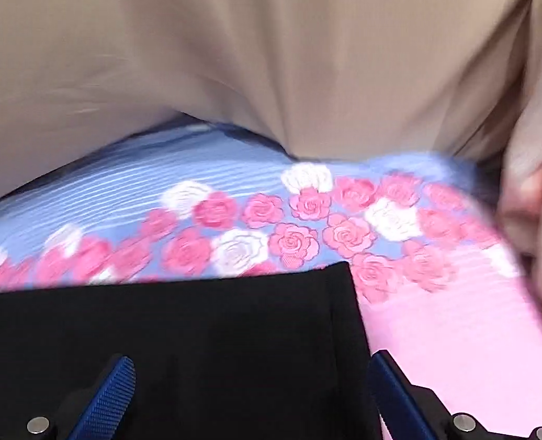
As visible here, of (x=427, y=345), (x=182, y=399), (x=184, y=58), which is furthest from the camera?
(x=184, y=58)

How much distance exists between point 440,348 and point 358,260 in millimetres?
68

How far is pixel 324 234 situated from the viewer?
197 millimetres

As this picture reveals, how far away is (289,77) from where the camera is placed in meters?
0.204

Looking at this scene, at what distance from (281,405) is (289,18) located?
0.206m

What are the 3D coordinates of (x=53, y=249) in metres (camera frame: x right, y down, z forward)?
(-0.162, 0.016, 0.204)

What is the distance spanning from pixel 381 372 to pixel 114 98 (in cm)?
23.3

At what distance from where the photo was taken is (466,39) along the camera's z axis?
0.177m

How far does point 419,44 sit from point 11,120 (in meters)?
0.287

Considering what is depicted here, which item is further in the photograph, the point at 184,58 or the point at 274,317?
the point at 184,58

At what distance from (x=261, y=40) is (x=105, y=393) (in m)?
0.201

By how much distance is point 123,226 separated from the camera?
212 millimetres

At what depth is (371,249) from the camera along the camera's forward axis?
187 millimetres

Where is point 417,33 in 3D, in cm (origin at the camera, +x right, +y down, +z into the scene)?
(9.7, -12.8, 17.6)

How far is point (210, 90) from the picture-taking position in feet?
0.746

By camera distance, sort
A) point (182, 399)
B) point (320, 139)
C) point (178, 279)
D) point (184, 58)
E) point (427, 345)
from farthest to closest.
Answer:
point (320, 139) > point (184, 58) > point (178, 279) > point (427, 345) > point (182, 399)

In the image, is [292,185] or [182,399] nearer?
[182,399]

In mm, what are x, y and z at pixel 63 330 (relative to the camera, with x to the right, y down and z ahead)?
(-113, 57, 145)

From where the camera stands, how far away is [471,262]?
176 millimetres

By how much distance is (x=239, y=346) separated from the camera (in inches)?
5.44

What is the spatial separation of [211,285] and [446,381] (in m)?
0.129

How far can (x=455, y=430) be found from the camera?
0.060 m
